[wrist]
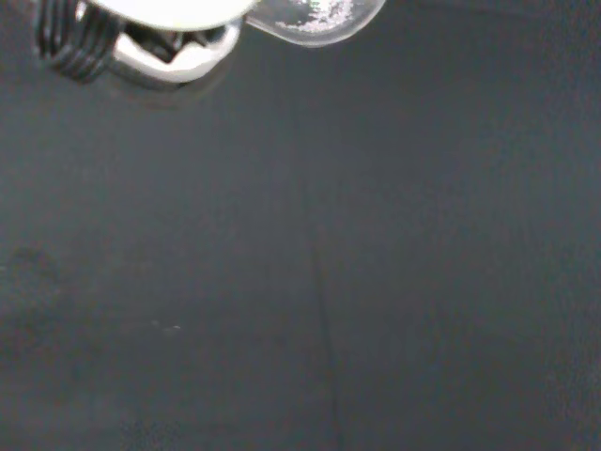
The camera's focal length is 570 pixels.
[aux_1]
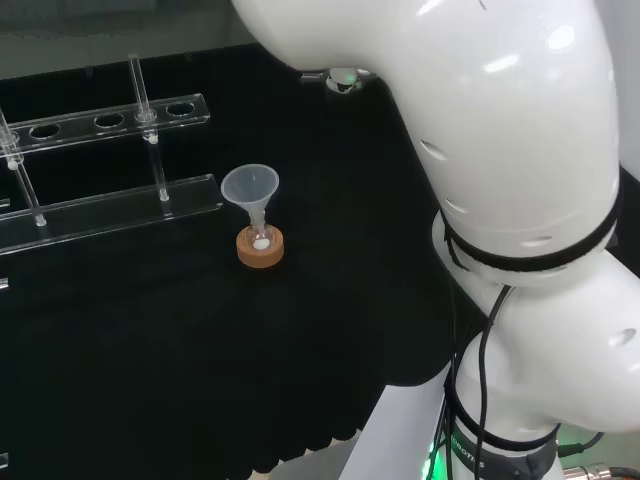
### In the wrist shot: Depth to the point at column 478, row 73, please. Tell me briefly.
Maybe 55.8 cm.

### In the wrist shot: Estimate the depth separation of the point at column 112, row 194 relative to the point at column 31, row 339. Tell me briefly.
The point at column 112, row 194 sits 6.1 cm further back.

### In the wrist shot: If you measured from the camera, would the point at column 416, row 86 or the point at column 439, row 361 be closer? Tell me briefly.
I'd say the point at column 439, row 361.

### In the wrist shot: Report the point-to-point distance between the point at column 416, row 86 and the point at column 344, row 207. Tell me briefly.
I'd say 16.1 cm.

